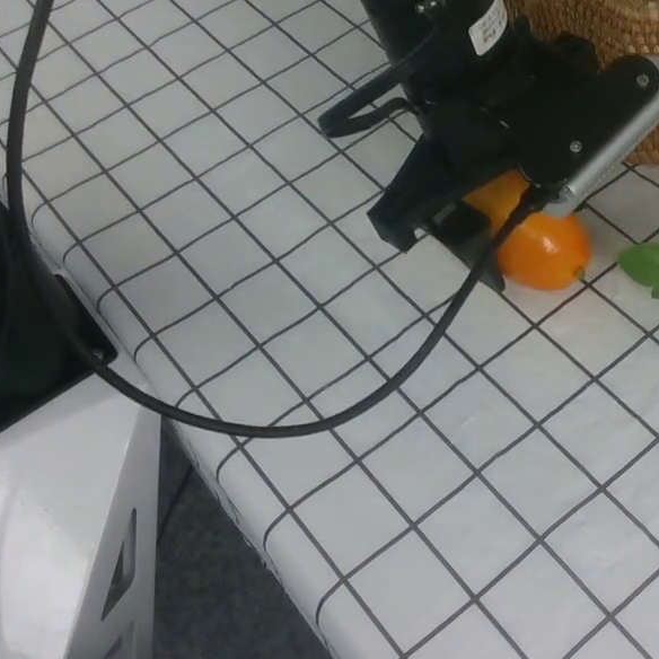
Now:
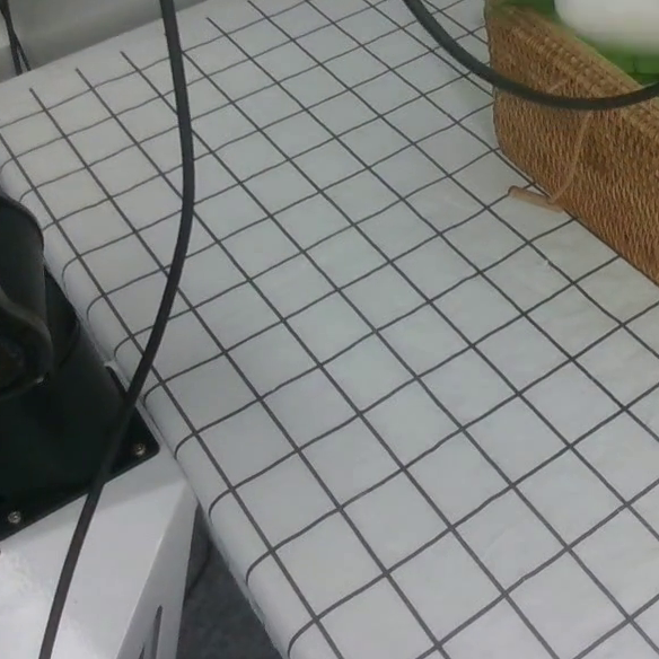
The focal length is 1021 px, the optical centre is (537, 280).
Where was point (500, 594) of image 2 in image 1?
[472, 473]
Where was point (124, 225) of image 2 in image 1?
[62, 129]
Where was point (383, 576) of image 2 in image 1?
[354, 463]
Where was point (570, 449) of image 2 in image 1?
[535, 329]
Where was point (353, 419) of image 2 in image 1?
[314, 312]
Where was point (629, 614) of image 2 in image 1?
[600, 484]
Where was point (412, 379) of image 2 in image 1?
[371, 269]
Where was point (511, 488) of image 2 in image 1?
[478, 370]
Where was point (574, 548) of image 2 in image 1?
[544, 425]
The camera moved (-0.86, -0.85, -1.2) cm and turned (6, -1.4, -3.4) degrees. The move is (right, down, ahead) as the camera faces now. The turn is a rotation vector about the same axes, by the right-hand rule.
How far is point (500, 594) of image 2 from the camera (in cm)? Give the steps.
Match in image 1: (472, 473)
Lens distortion: small
Without the rotation = (472, 473) rotated by (-6, 1.4, 3.4) degrees = (481, 582)
Shift in x = 481 - 500 = -19 px
Pixels from centre = 481 - 537 = -56 px
Depth = (focal length * move right - pixels from centre * move ahead) / shift = (1021 * (-0.86) - (-56) * (-1.2)) / (-19) = (-878.06 - 67.2) / (-19) = -945.26 / (-19) = 49.8 cm
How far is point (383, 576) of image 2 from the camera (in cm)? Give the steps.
Match in image 1: (354, 463)
Lens distortion: small
Without the rotation = (354, 463) rotated by (-6, 1.4, 3.4) degrees = (362, 564)
Shift in x = 362 - 383 = -21 px
Pixels from centre = 362 - 537 = -175 px
Depth = (focal length * move right - pixels from centre * move ahead) / shift = (1021 * (-0.86) - (-175) * (-1.2)) / (-21) = (-878.06 - 210) / (-21) = -1088.06 / (-21) = 51.8 cm
